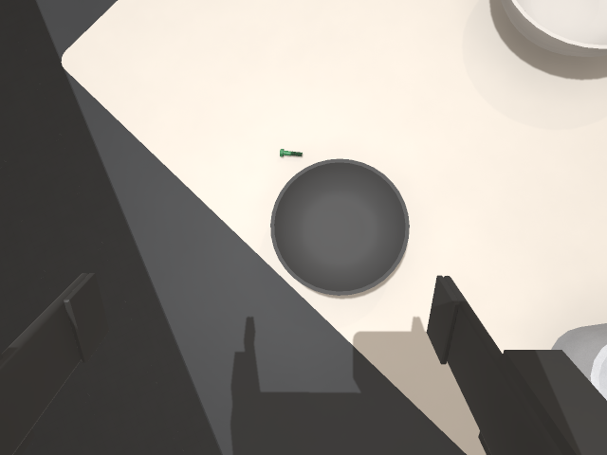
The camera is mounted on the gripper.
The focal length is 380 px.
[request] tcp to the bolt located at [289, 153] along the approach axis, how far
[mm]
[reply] 218
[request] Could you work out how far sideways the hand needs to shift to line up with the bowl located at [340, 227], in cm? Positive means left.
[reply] -4.3
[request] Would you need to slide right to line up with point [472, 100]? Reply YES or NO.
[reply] YES
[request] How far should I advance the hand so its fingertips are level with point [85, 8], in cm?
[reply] 32.0
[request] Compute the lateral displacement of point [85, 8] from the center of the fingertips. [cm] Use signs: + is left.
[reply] +19.6
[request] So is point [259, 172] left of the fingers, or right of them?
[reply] left
